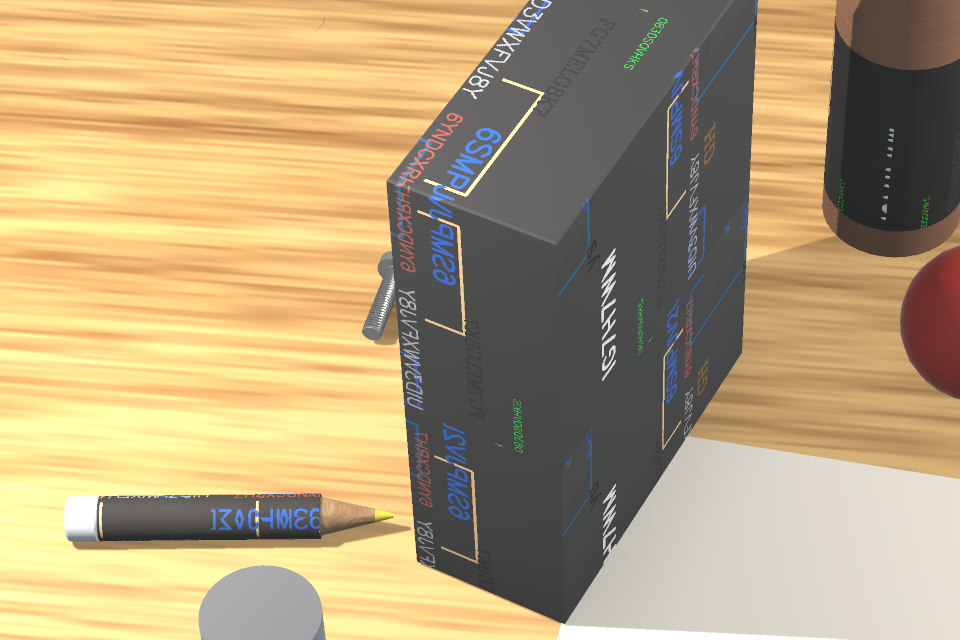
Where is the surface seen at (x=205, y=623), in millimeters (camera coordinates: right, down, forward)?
(-66, 73, 741)

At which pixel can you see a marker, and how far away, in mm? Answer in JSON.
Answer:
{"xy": [211, 517], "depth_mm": 1127}

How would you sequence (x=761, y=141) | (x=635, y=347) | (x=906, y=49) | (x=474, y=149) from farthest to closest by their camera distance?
1. (x=761, y=141)
2. (x=906, y=49)
3. (x=635, y=347)
4. (x=474, y=149)

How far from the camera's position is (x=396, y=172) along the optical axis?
0.981 meters

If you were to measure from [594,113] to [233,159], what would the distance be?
1.016 ft

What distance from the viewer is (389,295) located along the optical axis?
3.950ft

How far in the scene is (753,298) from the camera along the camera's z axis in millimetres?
1211

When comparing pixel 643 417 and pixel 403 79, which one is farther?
pixel 403 79

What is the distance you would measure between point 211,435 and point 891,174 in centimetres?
28.1

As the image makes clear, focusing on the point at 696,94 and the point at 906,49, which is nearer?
the point at 696,94

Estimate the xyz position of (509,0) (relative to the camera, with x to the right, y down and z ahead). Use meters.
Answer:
(0.013, -0.138, 1.332)

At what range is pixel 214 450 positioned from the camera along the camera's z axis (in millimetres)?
1168

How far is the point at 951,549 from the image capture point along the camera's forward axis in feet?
3.687

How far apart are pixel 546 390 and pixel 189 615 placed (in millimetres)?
184

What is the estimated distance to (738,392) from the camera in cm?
117.9

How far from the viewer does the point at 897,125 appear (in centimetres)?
116.9

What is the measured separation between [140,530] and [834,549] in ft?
0.836

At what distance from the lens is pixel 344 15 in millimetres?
1329
